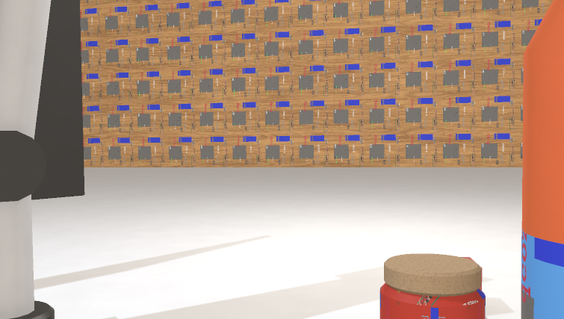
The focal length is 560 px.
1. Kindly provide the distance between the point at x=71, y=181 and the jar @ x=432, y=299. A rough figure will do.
Roughly 56cm in a straight line.
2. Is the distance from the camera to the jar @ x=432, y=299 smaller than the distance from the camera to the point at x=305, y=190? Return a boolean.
True
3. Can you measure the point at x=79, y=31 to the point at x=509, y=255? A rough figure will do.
They're about 75cm apart.
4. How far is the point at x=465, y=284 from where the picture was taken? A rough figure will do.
The camera is 36cm from the point at x=465, y=284.
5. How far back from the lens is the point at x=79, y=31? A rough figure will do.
I'd say 77cm.
